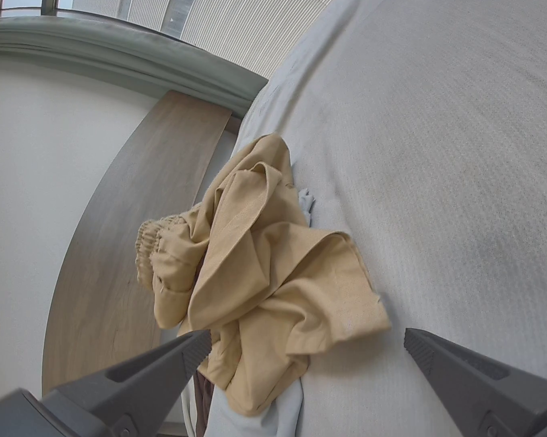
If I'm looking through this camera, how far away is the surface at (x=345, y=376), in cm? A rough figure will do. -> ~10 cm.
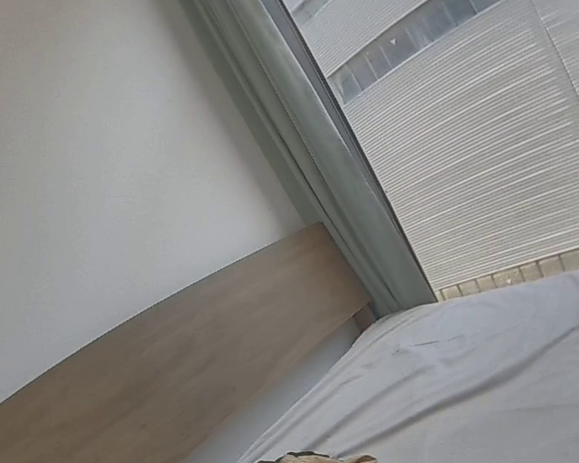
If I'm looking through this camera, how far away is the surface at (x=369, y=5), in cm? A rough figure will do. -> ~137 cm.
